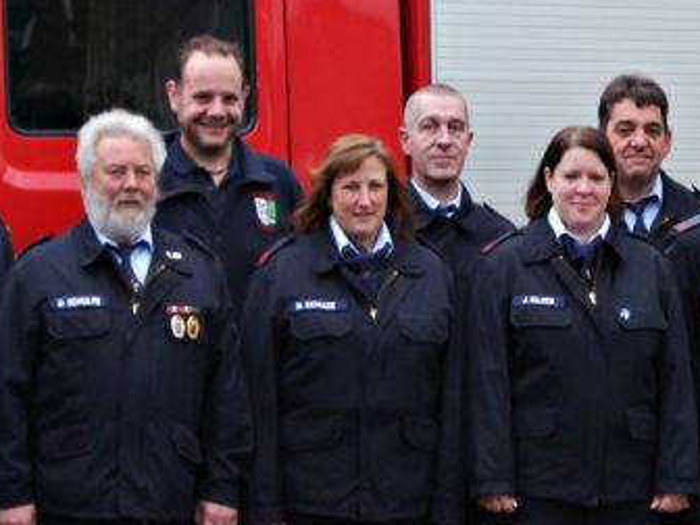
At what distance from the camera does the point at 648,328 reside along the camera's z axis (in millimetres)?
6958

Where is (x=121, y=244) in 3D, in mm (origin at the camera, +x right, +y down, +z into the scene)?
(-583, -45, 6687)

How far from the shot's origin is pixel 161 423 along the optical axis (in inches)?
262

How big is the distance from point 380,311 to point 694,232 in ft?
3.31

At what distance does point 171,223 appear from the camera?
7188 millimetres

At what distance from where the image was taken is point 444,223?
290 inches

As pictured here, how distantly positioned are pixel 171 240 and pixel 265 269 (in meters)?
0.28

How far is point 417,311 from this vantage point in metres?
6.90

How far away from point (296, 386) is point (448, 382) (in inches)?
16.4

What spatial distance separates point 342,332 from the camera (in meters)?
6.81

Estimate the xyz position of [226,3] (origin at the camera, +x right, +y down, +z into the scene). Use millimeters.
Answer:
(-363, -760, 7654)

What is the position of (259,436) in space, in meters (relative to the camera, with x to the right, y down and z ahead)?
(-0.24, 0.46, 6.84)

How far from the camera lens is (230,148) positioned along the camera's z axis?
726 cm

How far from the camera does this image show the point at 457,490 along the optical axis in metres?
6.97

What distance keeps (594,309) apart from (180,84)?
4.44 feet

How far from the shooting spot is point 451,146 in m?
7.21

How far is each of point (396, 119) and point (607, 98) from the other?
2.19ft

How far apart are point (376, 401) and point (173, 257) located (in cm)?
65
